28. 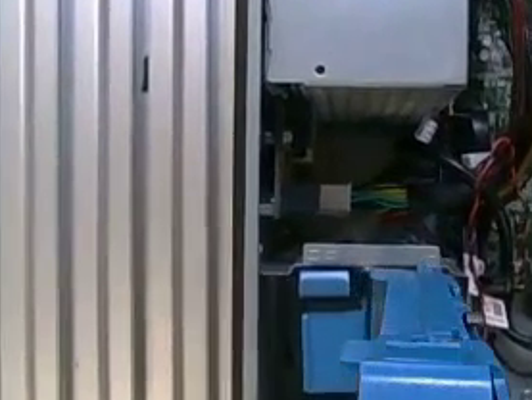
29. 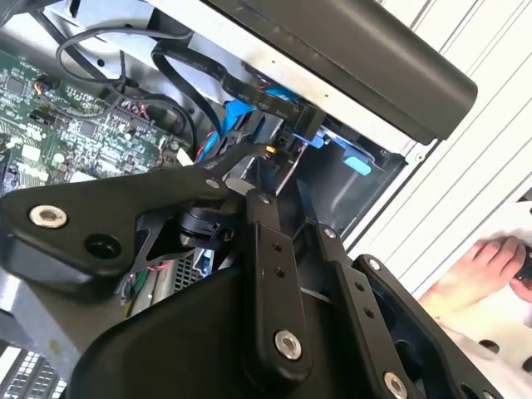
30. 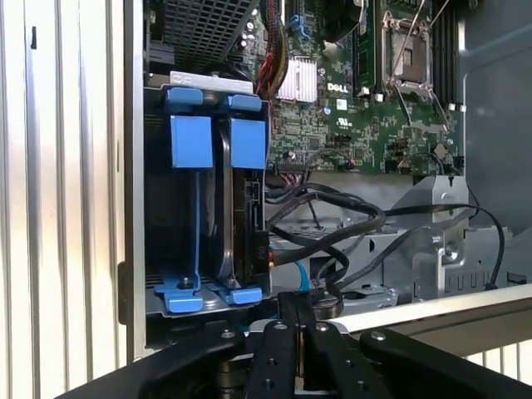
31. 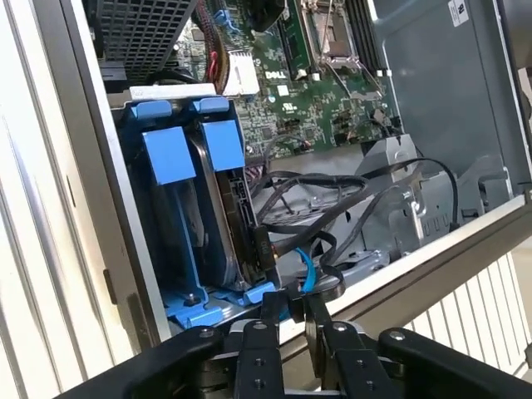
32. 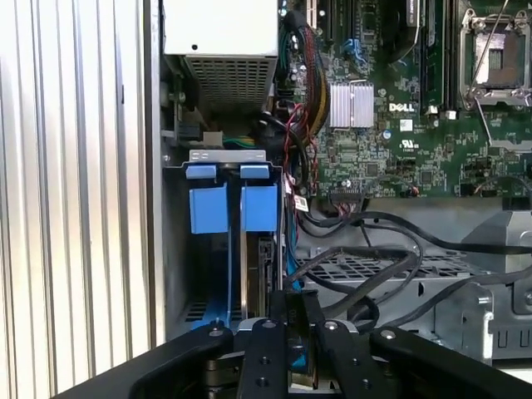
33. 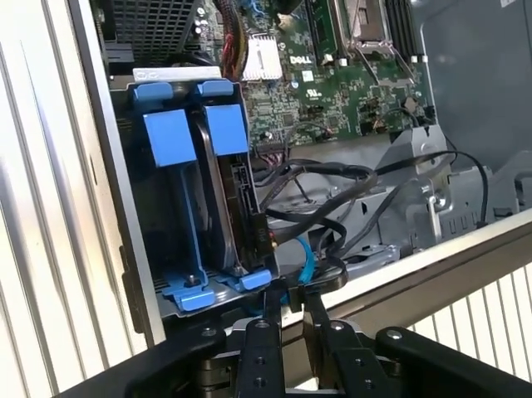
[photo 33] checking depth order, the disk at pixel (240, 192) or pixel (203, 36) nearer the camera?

The disk at pixel (240, 192)

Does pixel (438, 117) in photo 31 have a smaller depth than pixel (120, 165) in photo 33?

No

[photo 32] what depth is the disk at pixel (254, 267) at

7.8 in

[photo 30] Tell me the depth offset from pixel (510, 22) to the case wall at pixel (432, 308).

-6.6 in

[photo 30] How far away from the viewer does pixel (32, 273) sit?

11.0 in

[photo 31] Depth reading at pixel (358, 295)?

7.8 in

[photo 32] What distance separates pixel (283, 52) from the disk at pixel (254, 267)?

7.9 in

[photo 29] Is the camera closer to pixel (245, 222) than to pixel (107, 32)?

Yes

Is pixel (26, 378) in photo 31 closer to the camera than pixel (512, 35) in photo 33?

Yes

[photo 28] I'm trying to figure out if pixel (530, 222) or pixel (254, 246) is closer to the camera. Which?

Pixel (254, 246)

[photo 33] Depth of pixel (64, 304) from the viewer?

11.1 in

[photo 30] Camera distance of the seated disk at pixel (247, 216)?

7.2 in

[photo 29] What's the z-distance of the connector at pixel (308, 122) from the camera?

5.5 in

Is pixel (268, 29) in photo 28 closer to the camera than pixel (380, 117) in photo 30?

Yes

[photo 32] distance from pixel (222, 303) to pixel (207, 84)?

6.7 in

